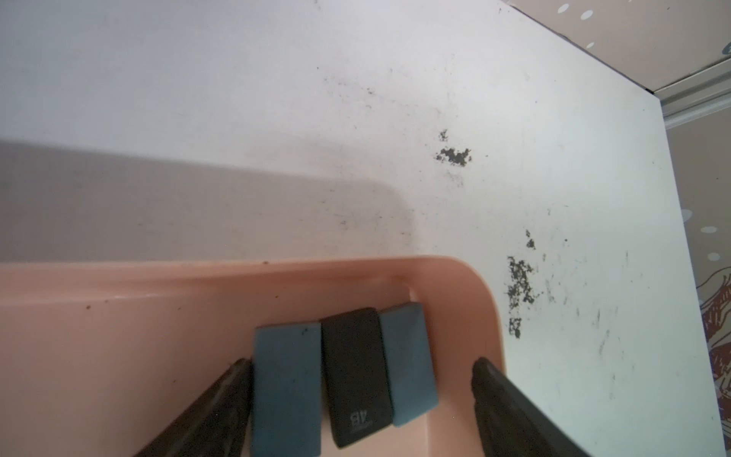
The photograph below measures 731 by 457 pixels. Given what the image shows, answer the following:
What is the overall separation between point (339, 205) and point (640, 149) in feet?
1.14

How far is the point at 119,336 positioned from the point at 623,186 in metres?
0.37

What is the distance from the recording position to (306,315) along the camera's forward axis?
0.11m

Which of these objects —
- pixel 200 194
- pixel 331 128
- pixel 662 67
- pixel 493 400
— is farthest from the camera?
pixel 662 67

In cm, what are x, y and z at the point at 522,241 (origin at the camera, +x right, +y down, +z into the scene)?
(10.9, 1.0, 17.6)

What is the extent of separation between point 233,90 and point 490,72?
0.18 metres

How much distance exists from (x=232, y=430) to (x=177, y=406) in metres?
0.02

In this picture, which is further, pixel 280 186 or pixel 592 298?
pixel 592 298

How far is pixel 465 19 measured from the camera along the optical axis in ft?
0.62

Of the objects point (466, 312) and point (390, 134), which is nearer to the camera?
point (466, 312)

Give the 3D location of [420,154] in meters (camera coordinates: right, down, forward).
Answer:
(0.034, -0.040, 0.152)

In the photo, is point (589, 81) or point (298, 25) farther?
point (589, 81)

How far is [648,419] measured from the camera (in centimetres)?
20.5

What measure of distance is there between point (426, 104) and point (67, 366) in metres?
0.19

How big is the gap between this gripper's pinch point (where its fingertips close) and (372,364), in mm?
13

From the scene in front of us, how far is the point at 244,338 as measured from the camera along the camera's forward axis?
0.10 meters

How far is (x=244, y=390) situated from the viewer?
0.09m

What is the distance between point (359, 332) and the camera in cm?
10.8

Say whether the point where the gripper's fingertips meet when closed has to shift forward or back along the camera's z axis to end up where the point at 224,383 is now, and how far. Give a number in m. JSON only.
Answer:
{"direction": "back", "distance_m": 0.017}

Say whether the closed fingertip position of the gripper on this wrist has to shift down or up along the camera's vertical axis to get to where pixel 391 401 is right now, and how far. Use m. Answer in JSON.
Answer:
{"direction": "down", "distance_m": 0.019}

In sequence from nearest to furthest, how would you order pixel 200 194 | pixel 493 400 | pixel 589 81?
pixel 493 400
pixel 200 194
pixel 589 81

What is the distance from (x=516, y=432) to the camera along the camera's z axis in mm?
70

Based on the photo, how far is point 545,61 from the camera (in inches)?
8.83

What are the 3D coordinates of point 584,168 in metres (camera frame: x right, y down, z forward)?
(0.193, -0.047, 0.223)

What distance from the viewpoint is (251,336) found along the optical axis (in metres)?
0.10

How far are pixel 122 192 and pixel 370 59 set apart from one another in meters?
0.13

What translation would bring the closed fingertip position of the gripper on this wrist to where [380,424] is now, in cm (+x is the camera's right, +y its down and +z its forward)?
(0.6, 2.5, 1.0)
